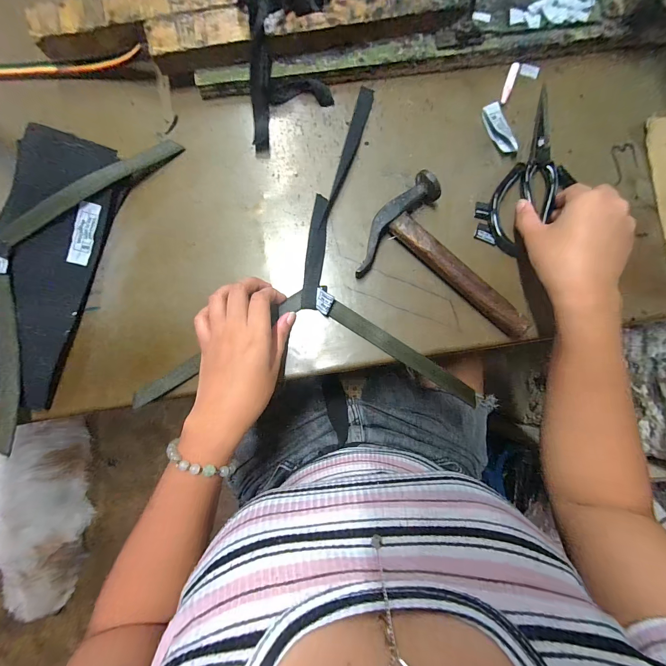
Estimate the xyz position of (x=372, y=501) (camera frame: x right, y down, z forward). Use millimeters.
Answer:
(28, 117, 214)

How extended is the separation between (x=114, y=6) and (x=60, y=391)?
0.388 m

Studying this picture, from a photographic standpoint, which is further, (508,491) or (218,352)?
(508,491)

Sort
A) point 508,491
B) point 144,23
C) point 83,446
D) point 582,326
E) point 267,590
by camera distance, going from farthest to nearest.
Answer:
point 83,446
point 508,491
point 144,23
point 582,326
point 267,590

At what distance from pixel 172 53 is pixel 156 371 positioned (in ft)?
1.049

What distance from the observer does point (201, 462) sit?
0.247m

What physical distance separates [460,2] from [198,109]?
29.3 centimetres

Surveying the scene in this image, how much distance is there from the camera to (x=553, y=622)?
0.153m

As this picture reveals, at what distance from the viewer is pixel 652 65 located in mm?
345

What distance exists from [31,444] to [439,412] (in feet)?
3.828

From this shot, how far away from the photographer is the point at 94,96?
13.79 inches

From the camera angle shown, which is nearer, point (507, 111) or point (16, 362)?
point (16, 362)

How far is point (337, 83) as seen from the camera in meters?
0.337

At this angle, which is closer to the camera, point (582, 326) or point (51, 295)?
point (582, 326)

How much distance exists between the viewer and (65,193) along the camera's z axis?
0.311 meters

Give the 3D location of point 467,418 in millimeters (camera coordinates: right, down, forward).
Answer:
(201, 128, 458)

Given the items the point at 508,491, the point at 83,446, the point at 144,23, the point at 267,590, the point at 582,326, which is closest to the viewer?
the point at 267,590

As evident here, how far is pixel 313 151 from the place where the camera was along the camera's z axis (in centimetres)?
33.7

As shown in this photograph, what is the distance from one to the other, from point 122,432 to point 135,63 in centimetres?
108.3

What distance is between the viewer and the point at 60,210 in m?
0.316

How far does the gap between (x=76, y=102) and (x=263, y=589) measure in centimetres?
51.4

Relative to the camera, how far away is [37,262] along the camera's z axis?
1.029 feet

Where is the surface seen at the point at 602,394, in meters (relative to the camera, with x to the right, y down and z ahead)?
(0.225, 0.052, 0.256)
